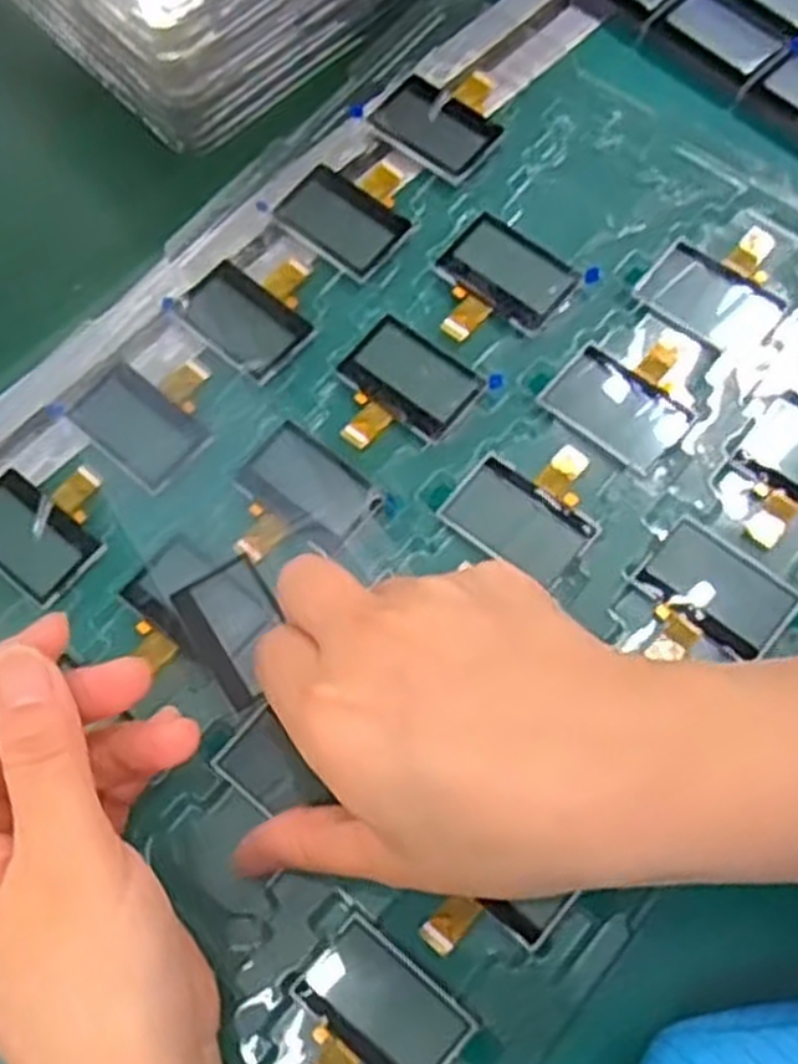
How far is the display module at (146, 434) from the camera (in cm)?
35.3
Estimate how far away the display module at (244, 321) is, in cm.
36.3
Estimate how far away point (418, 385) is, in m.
0.35
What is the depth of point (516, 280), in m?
0.36
